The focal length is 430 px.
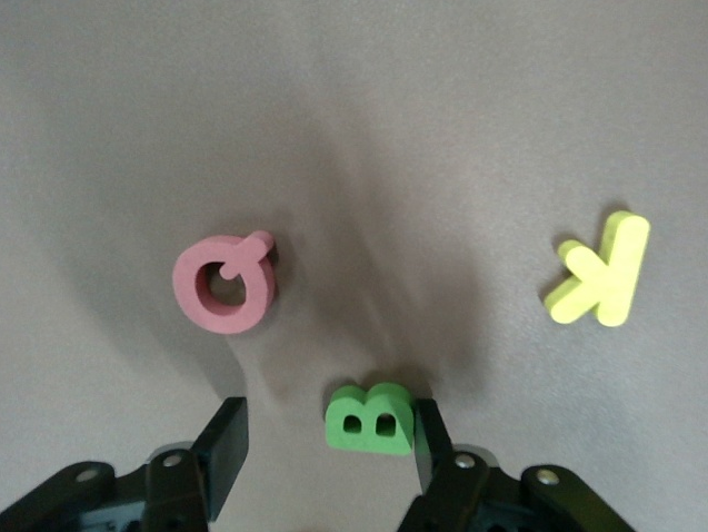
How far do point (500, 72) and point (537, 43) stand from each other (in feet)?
0.037

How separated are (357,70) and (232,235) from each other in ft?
0.211

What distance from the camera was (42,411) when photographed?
177 millimetres

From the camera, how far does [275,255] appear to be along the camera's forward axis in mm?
143

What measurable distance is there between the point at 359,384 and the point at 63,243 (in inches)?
4.57

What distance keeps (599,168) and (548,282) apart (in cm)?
3.6

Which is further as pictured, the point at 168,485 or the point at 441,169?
the point at 441,169

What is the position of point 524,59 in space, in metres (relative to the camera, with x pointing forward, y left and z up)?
(0.116, -0.046, 0.056)

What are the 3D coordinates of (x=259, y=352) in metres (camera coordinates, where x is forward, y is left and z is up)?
(0.155, 0.034, -0.031)

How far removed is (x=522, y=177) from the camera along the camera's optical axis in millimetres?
125

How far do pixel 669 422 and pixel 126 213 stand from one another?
0.196m

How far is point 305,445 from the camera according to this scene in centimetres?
16.5

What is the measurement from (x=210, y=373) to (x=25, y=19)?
0.414ft

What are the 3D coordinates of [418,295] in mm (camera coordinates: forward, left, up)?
(140, -21, -10)

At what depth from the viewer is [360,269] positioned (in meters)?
0.140

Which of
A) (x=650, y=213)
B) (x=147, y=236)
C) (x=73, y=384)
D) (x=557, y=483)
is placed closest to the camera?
(x=557, y=483)

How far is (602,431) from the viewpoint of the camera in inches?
5.75

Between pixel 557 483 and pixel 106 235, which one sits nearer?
pixel 557 483

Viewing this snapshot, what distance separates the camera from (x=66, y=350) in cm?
16.6

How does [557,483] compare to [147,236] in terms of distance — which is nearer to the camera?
[557,483]

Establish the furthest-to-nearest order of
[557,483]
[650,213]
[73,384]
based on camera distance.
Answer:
[73,384] > [650,213] > [557,483]

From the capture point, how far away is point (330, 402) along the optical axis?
0.153 m

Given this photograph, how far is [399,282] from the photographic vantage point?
140 mm
